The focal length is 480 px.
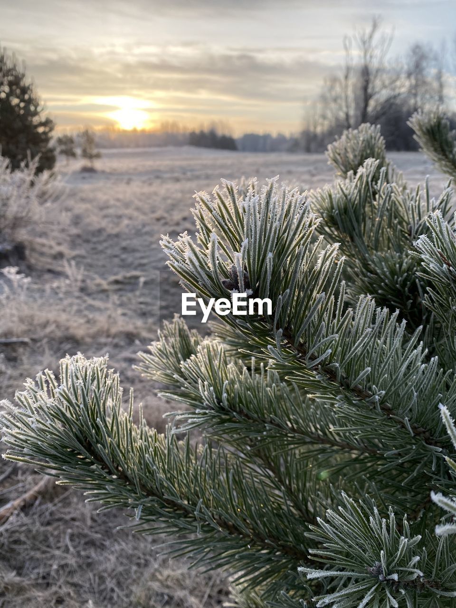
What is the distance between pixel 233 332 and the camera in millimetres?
977

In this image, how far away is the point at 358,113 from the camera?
71.5 ft

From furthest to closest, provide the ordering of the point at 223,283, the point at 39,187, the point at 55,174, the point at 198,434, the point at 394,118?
the point at 394,118, the point at 55,174, the point at 39,187, the point at 198,434, the point at 223,283

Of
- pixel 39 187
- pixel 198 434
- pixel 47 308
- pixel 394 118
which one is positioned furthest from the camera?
pixel 394 118

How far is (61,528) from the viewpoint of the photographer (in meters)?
2.64

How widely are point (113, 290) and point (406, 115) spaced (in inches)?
1057

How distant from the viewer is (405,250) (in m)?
0.96

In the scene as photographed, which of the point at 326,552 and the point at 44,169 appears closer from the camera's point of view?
the point at 326,552

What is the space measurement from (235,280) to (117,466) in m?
0.52

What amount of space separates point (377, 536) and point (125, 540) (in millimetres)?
2438

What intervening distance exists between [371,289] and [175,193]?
15636 millimetres

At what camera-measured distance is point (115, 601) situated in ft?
7.51

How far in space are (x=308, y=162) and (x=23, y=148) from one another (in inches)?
920

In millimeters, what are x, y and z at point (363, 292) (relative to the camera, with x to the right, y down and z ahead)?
(268, -22, 948)

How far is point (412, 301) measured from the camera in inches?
36.1

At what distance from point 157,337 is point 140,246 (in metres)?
5.11

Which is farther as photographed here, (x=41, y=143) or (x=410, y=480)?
(x=41, y=143)

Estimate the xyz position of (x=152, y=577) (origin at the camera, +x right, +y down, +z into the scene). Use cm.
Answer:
(-38, 138, 241)

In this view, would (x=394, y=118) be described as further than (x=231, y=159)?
No

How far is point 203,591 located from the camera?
2.39 meters

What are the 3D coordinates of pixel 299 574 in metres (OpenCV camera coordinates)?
(0.13, 0.50, 0.88)

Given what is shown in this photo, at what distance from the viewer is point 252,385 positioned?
0.97 metres

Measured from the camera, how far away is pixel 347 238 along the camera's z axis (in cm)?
98
